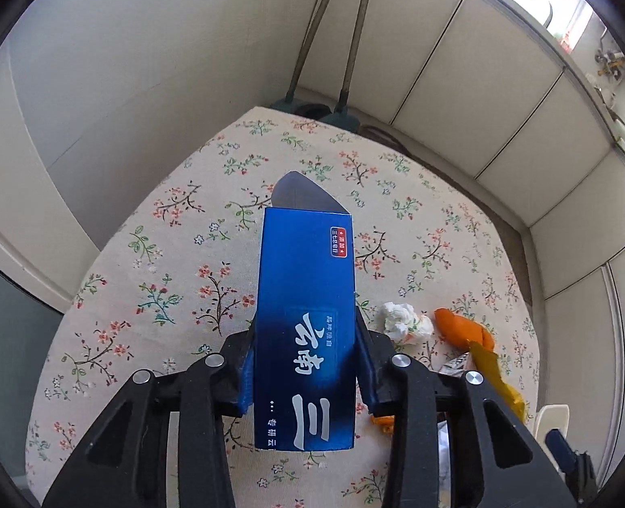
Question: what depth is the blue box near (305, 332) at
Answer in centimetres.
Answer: About 9.2 cm.

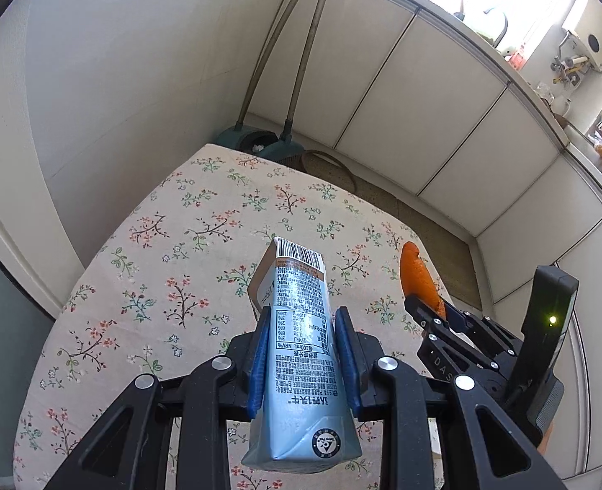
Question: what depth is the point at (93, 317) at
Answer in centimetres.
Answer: About 20.0 cm.

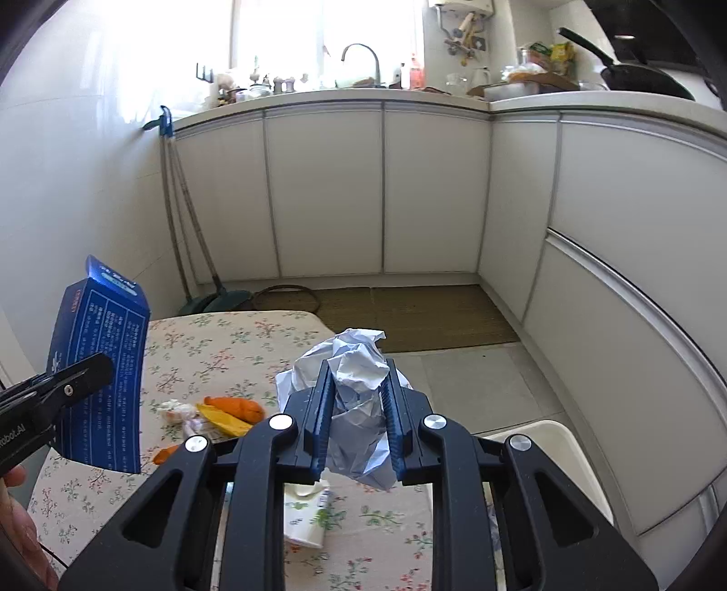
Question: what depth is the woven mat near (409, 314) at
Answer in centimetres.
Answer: About 100.0 cm.

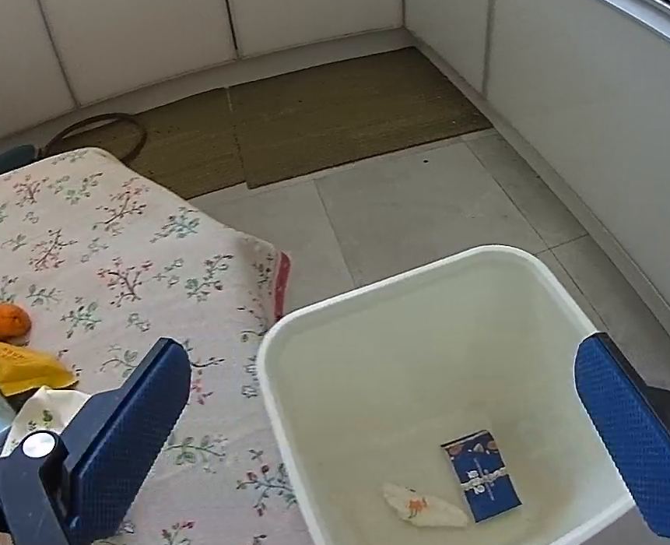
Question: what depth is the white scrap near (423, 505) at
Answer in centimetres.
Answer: About 45.7 cm.

